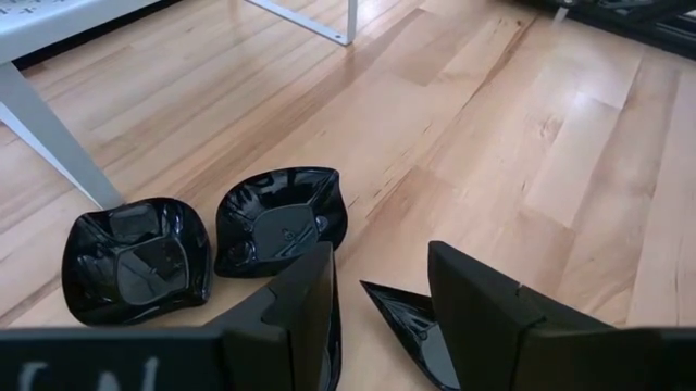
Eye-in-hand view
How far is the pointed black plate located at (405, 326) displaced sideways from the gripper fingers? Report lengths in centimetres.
2.3 centimetres to the right or so.
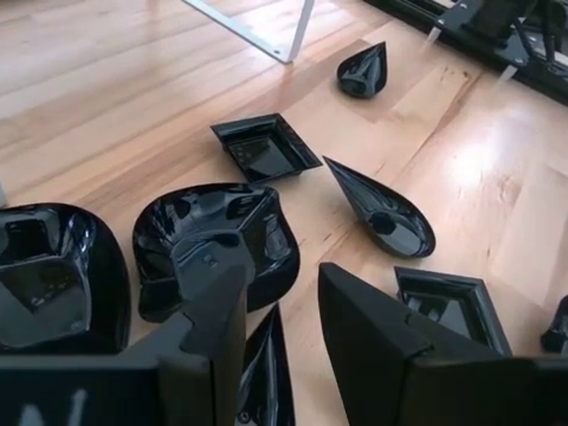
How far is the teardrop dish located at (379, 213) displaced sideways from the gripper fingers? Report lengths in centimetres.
7.9 centimetres to the right or so.
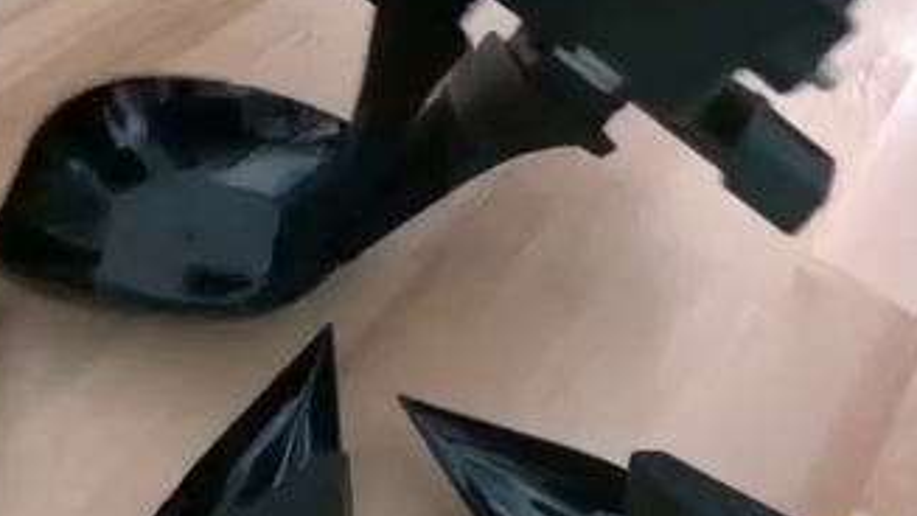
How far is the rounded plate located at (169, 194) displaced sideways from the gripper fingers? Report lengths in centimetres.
8.0 centimetres to the left or so.
